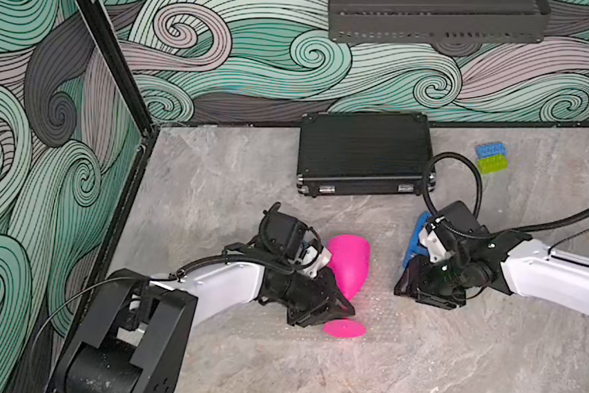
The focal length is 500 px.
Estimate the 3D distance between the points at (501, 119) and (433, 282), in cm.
61.4
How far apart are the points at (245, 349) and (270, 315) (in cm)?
7.1
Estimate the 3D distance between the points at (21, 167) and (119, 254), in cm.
26.1
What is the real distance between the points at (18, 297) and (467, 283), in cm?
73.0
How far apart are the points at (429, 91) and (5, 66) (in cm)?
84.5
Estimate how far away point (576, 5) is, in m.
1.04
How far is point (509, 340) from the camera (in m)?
0.89
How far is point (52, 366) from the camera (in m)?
0.91
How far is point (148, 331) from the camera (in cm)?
47.0
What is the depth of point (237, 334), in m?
0.89
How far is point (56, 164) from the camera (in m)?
0.93
